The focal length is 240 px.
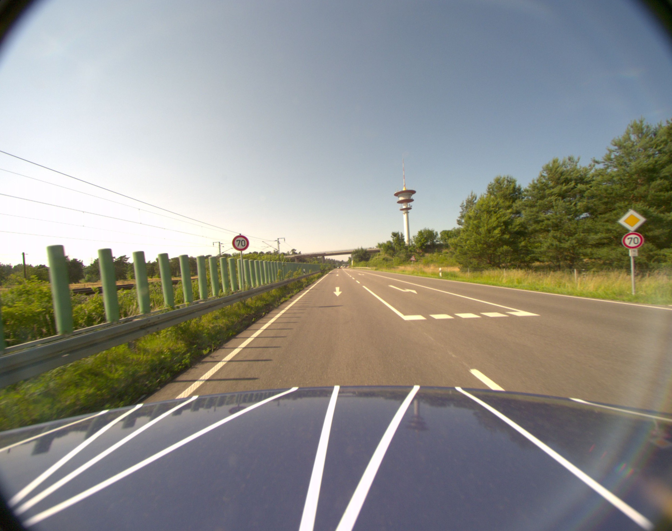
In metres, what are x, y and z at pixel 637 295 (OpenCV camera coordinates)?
(11.59, 1.06, 9.12)

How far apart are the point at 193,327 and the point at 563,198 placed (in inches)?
1244

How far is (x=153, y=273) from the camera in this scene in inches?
196

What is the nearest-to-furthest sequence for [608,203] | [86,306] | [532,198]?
[86,306]
[608,203]
[532,198]

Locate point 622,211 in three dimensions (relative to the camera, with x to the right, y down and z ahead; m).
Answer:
(21.43, -4.24, 17.75)

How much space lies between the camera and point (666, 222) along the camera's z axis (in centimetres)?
1483

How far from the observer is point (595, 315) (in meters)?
6.95

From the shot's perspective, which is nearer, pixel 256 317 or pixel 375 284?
pixel 256 317

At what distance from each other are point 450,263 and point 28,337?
5980 cm

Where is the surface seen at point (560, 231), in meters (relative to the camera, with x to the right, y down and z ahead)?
(19.46, -3.20, 20.60)

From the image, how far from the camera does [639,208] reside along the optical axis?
49.5 ft

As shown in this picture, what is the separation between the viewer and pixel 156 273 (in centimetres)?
505

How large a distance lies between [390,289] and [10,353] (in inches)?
577

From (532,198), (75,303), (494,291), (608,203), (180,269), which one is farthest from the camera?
(532,198)

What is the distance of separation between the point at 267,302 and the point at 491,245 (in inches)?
898

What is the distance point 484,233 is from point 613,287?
1354cm

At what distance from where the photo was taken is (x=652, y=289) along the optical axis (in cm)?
921

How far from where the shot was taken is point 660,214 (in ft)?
58.9

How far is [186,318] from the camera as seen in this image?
17.0ft

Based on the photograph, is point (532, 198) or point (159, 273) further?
point (532, 198)

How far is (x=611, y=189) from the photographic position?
17.7 meters

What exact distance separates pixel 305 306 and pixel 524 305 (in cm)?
840

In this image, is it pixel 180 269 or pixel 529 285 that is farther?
pixel 529 285
